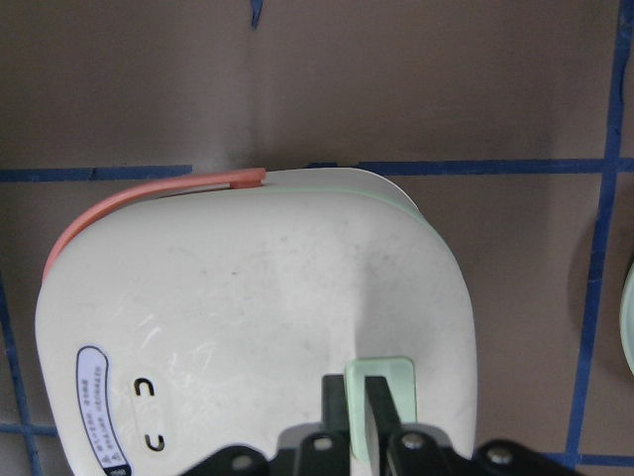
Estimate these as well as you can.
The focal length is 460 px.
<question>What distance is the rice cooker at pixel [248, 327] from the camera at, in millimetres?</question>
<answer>Roughly 172mm from the viewpoint.</answer>
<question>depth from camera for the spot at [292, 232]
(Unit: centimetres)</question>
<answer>I'd say 16.7cm.</answer>
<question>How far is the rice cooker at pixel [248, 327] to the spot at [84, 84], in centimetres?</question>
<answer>The distance is about 27.1cm.</answer>
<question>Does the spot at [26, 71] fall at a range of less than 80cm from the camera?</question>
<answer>Yes</answer>
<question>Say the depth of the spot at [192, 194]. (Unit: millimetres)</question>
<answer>The spot at [192, 194] sits about 191mm away.</answer>
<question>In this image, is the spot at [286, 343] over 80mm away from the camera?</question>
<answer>Yes</answer>
